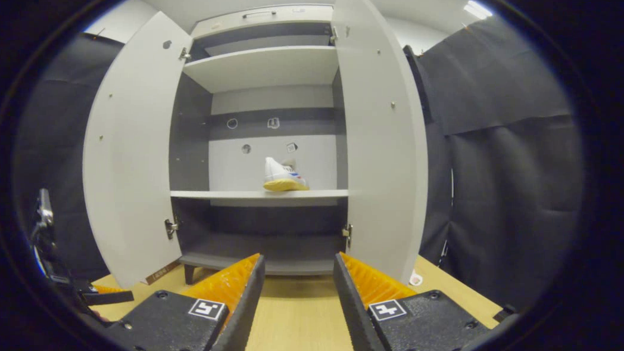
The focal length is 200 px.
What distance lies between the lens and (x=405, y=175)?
0.191 metres

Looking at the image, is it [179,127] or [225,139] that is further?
[225,139]

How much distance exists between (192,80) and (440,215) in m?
1.424

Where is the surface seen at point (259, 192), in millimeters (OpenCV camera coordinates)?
(-114, 43, 405)

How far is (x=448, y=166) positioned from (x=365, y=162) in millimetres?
946

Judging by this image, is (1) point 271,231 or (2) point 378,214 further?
(1) point 271,231

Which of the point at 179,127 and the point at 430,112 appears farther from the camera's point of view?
the point at 430,112

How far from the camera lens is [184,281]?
40.9cm

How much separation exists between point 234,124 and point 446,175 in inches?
44.88

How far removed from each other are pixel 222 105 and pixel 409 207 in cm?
75.8

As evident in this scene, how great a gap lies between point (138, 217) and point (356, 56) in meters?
0.579

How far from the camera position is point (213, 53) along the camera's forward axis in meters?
0.531

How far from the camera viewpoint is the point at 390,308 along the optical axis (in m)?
0.060

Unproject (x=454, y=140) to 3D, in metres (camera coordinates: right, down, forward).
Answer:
(0.819, -0.232, 0.854)

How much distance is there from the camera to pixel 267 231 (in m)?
0.653

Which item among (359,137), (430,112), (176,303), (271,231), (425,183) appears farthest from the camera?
(430,112)

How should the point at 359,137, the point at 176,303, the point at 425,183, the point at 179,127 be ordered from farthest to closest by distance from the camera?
the point at 179,127 > the point at 359,137 > the point at 425,183 > the point at 176,303

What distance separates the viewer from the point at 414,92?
0.167m

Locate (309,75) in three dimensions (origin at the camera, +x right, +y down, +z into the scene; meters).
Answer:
(-0.002, -0.405, 0.595)

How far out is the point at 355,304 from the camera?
0.074m

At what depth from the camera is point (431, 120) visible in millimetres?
923

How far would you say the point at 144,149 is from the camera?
302 mm

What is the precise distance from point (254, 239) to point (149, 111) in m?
0.529
